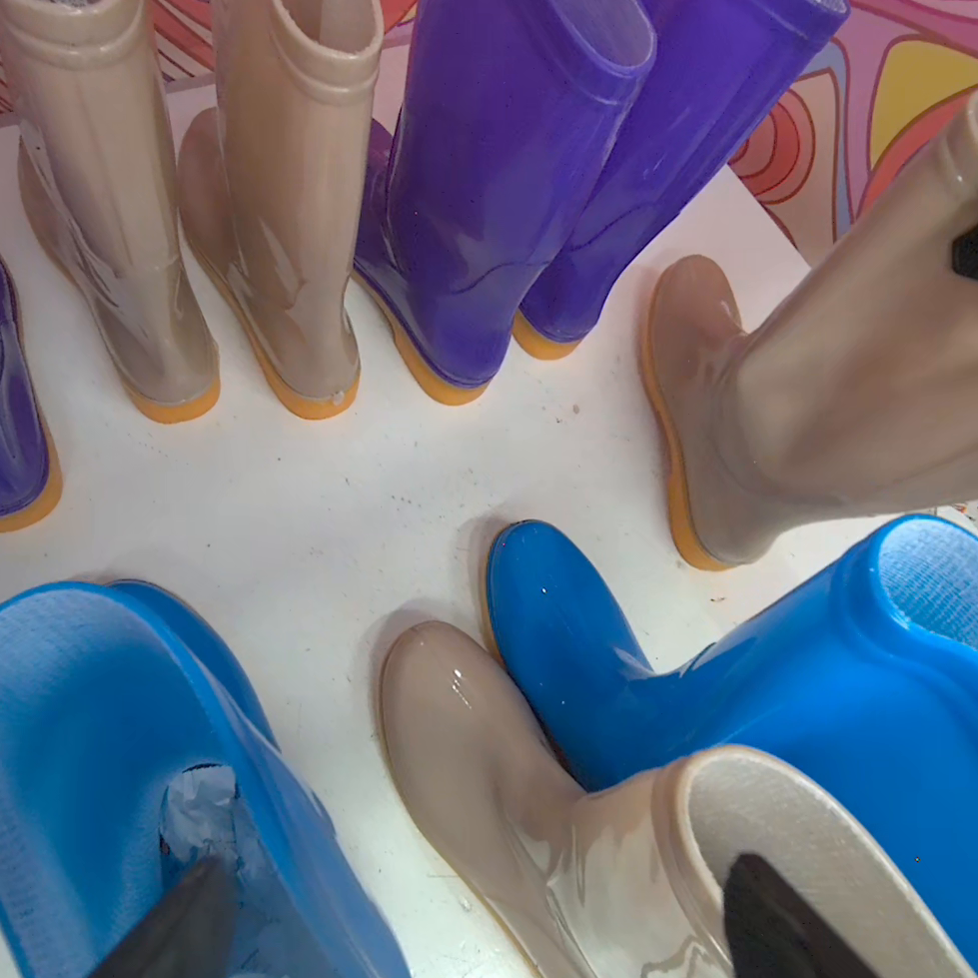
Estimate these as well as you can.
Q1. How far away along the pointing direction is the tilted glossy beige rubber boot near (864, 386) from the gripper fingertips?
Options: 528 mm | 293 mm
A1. 293 mm

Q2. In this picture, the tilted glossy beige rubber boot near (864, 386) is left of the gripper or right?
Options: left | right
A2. right

